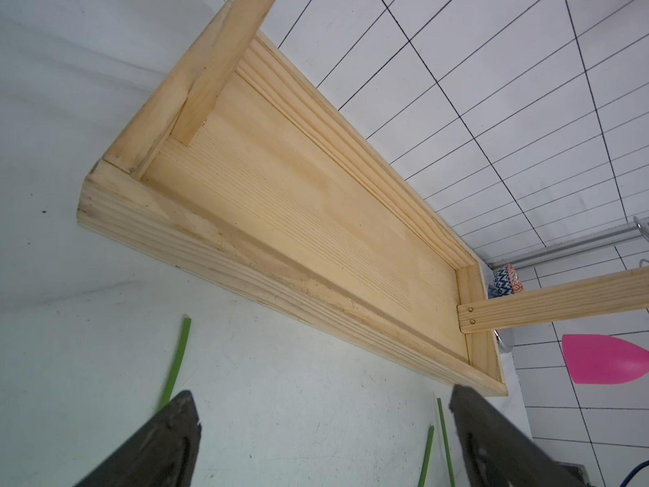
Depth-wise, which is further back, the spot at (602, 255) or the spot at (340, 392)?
The spot at (602, 255) is further away.
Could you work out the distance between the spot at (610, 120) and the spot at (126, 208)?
Roughly 66 centimetres in a straight line.
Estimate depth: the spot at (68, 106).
It's 18 centimetres away.
